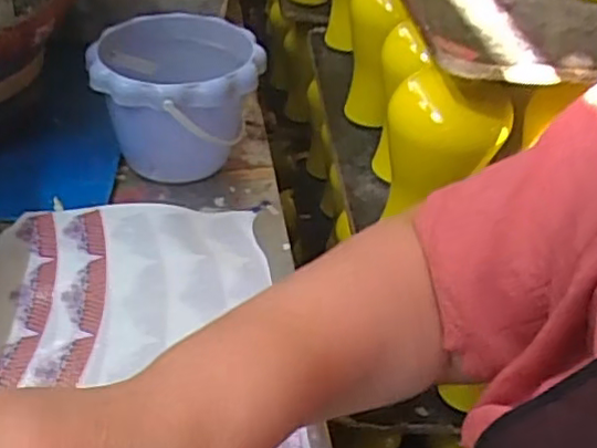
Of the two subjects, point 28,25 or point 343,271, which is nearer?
point 343,271

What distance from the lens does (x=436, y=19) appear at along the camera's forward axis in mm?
617

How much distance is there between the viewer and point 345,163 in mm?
863

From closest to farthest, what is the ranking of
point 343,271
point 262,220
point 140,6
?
point 343,271 → point 262,220 → point 140,6

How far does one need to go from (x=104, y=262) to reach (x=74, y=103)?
0.974 feet

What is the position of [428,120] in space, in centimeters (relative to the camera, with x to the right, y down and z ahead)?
(11.0, -8.9, 65.2)

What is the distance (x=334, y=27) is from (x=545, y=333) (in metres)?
0.921

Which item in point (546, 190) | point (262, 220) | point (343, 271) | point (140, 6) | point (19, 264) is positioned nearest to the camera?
point (546, 190)

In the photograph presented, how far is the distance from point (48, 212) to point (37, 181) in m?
0.060

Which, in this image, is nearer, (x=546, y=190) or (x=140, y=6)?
(x=546, y=190)

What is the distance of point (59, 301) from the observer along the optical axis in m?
0.516

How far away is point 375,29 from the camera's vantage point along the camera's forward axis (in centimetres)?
92.5

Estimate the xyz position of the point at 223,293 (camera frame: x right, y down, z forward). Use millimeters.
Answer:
(-61, 57, 544)

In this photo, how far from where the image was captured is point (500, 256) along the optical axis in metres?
0.320

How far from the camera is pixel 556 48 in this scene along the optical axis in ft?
1.929

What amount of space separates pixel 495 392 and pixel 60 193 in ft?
1.492

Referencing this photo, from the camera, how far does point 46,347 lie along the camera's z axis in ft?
1.566

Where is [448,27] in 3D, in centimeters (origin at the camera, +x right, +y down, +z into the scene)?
(11.5, -15.5, 60.4)

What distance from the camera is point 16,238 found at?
576mm

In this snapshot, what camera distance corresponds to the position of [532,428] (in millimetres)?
281

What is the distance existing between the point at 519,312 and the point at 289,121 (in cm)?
122.2

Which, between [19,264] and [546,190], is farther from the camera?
[19,264]

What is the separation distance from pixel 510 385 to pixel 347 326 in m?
0.088
